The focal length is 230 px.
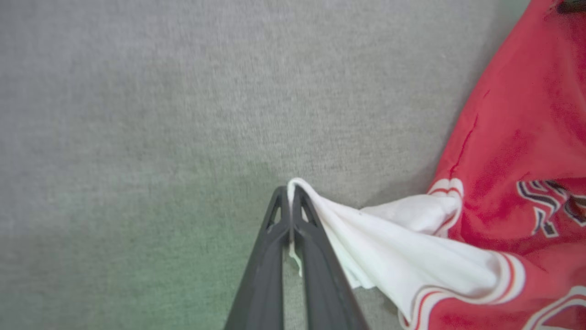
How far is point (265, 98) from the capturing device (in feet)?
0.460

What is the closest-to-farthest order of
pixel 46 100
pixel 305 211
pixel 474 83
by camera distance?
pixel 305 211, pixel 46 100, pixel 474 83

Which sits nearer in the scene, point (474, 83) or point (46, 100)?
point (46, 100)

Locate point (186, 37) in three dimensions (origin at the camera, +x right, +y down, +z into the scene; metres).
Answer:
(-0.068, -0.078, 0.143)

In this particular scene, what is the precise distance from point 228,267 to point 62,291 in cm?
8.2

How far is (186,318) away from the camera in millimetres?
111

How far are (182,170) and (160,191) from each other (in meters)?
0.016

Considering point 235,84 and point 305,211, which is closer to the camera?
point 305,211

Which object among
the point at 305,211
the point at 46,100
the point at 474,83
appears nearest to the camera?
the point at 305,211

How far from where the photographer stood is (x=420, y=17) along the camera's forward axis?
18.5 centimetres

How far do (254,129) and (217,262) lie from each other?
3.02 inches

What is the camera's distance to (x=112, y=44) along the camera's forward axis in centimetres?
13.4

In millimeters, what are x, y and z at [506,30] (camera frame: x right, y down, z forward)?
(212, -124, 207)

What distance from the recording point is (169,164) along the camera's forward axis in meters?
0.123

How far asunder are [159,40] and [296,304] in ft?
0.585

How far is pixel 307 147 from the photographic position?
5.41 inches

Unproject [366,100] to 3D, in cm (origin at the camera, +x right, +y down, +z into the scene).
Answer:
(5.1, -3.9, 15.2)

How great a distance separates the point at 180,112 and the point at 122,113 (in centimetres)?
3.2

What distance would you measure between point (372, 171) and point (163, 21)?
167mm

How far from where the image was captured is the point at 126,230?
0.113m

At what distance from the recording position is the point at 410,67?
0.546 feet

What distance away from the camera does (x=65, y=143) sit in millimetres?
117
